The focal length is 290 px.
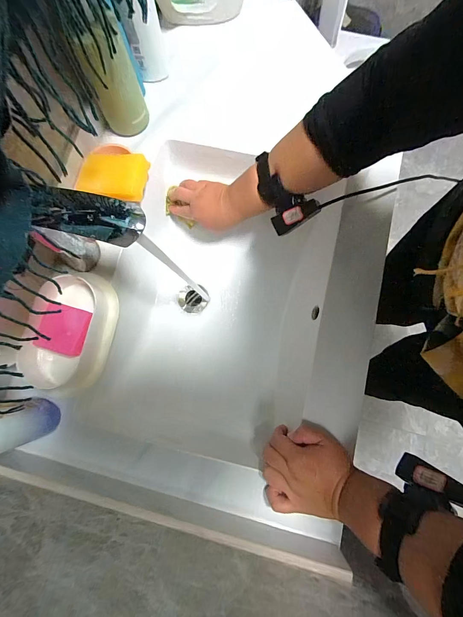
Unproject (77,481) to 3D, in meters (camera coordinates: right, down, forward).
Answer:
(-0.196, 0.220, 0.373)

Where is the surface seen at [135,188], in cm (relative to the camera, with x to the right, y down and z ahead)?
(-14.4, -18.0, 43.9)

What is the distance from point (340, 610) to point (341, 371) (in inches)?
11.89

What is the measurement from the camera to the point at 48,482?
14.18 inches

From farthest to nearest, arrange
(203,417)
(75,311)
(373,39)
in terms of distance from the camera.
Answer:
1. (373,39)
2. (203,417)
3. (75,311)

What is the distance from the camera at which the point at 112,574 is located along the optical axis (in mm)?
256

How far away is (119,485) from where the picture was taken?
38.2cm

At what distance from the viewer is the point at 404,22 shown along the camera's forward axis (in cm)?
116.8

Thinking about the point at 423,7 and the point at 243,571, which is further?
the point at 423,7

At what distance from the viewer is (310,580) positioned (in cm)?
31.0

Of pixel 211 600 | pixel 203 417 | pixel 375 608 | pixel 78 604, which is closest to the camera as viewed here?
pixel 78 604

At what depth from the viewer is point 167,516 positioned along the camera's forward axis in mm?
347

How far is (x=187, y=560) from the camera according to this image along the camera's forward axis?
296 millimetres

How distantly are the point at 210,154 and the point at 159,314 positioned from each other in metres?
0.302

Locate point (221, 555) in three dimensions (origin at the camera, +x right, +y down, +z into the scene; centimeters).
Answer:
(-1.1, 26.5, 31.5)

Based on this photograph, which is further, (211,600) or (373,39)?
(373,39)

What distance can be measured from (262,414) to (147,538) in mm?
229

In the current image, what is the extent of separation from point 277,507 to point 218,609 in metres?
0.132

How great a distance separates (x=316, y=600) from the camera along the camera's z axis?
11.26 inches

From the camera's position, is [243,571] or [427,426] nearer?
[243,571]

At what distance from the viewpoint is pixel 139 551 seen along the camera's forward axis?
0.294m

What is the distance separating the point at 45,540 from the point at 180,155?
54.9 cm

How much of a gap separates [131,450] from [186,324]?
243mm
